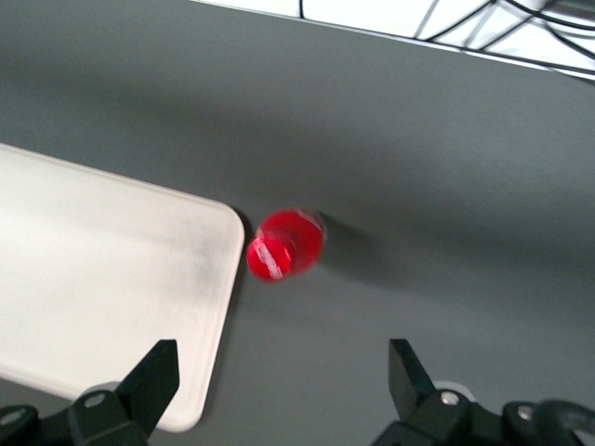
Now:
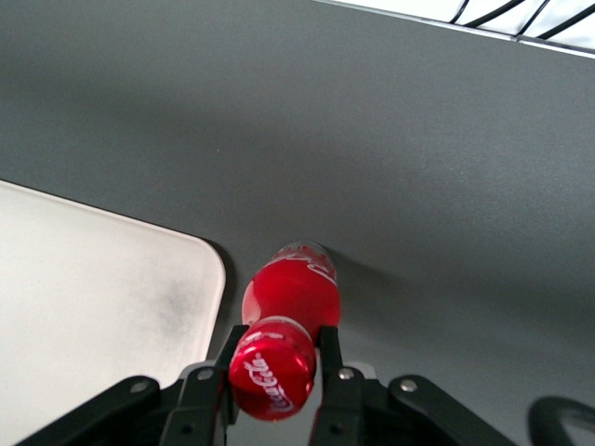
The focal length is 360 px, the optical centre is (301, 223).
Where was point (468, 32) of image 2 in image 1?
[427, 45]
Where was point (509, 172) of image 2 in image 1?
[457, 151]
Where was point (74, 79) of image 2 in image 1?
[126, 84]
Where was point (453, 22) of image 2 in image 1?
[415, 38]
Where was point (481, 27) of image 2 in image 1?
[436, 41]
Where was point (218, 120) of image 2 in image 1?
[237, 114]
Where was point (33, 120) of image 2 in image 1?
[95, 116]
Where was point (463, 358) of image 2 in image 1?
[424, 293]
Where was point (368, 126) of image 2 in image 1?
[351, 118]
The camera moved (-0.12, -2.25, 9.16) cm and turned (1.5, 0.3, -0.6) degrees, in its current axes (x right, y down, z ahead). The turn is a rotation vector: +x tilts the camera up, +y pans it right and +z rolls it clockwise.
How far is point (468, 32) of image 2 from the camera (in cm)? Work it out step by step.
Match in image 1: (427, 45)
Lens distortion: small
With the camera's turn undone = (427, 45) rotated by (-1.5, -0.3, 0.6) degrees = (425, 58)
Shift in x = 425 - 468 = -43 px
Pixels from centre = 425 - 301 = 124 px
Depth = (focal length * move right - pixels from centre * move ahead) / shift = (360 * (-0.12) - 124 * 9.16) / (-43) = (-43.2 - 1135.84) / (-43) = -1179.04 / (-43) = 27.4 cm
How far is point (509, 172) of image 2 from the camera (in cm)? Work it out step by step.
Match in image 1: (457, 151)
Lens distortion: small
With the camera's turn undone = (457, 151) rotated by (-1.5, -0.3, 0.6) degrees = (455, 163)
Shift in x = 455 - 509 = -54 px
Pixels from centre = 455 - 301 = 154 px
Depth = (focal length * move right - pixels from centre * move ahead) / shift = (360 * (-0.12) - 154 * 9.16) / (-54) = (-43.2 - 1410.64) / (-54) = -1453.84 / (-54) = 26.9 cm
